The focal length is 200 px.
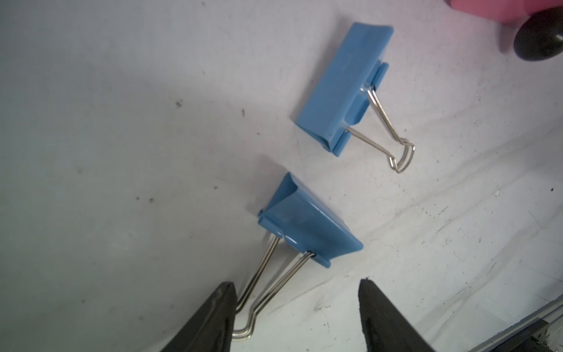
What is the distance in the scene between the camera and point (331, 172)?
0.351 ft

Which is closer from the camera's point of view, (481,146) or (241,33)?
(241,33)

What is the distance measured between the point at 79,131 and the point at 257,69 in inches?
2.53

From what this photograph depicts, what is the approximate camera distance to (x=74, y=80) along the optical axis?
61 mm

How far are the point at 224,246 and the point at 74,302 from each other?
0.178 feet

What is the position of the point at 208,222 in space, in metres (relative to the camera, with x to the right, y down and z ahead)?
(-0.036, 0.019, 0.087)

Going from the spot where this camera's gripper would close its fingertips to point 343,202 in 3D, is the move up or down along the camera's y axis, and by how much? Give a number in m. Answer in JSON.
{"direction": "up", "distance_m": 0.036}

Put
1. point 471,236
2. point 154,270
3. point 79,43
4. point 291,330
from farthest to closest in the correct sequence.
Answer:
point 471,236, point 291,330, point 154,270, point 79,43

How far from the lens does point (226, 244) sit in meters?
0.093

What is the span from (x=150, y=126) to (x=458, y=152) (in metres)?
0.196

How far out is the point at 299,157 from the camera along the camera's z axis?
9.8 cm

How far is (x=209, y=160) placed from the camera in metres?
0.082

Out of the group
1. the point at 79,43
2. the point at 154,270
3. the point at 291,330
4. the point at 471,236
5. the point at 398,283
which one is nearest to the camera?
the point at 79,43

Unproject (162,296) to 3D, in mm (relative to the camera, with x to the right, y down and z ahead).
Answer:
(-55, 49, 86)

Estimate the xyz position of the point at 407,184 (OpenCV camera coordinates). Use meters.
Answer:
(0.079, 0.005, 0.133)

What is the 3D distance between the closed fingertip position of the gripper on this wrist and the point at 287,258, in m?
0.016

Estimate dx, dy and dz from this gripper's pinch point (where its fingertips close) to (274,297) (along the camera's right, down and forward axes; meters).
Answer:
(-0.008, 0.013, 0.015)

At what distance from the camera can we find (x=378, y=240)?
0.438 ft

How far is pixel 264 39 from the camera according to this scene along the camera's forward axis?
80mm

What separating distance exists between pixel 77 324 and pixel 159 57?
9.8 cm

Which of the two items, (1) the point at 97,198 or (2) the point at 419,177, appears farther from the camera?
(2) the point at 419,177

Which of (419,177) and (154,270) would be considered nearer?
(154,270)

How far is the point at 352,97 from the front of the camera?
86 millimetres

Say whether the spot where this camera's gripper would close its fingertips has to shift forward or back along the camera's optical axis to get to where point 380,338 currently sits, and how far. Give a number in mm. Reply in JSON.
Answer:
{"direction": "back", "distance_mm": 25}

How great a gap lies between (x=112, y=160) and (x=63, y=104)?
1.9 cm

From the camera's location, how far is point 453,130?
0.142 metres
